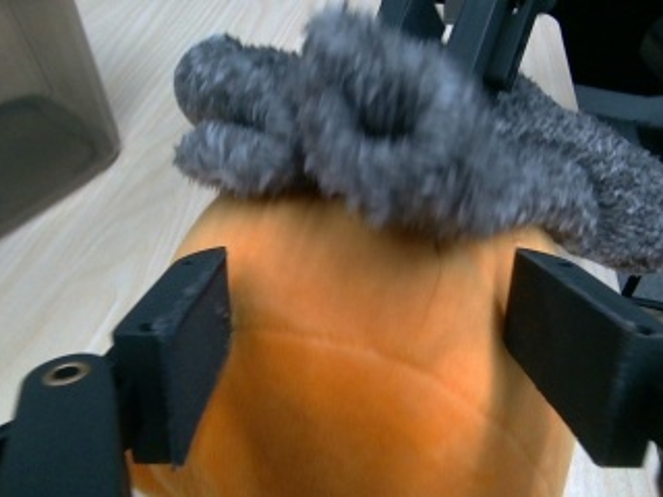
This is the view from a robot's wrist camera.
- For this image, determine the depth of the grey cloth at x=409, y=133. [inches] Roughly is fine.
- The grey cloth at x=409, y=133 sits about 4 in away.
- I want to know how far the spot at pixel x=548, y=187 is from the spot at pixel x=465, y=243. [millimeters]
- 34 mm or so.
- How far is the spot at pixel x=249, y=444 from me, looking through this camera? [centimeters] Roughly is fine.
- Maybe 10 cm.
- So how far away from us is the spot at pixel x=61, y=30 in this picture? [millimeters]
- 209 mm from the camera.
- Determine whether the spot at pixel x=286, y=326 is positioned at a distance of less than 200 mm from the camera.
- yes
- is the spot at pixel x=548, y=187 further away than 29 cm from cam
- no
